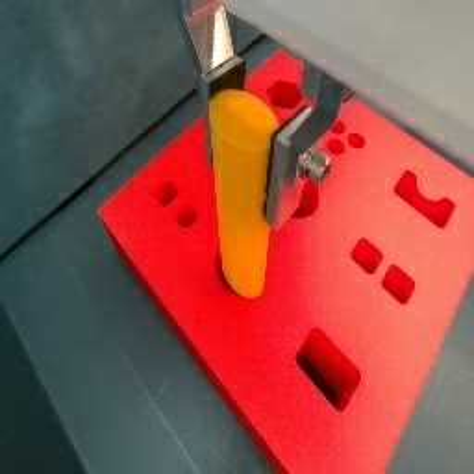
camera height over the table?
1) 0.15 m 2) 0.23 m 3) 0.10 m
2) 0.23 m
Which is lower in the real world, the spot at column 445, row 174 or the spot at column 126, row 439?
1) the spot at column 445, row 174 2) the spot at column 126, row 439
2) the spot at column 126, row 439
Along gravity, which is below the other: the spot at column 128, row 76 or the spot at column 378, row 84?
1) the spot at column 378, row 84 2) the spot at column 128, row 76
2) the spot at column 128, row 76
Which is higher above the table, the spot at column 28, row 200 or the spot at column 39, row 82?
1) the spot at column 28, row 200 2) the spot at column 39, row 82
2) the spot at column 39, row 82
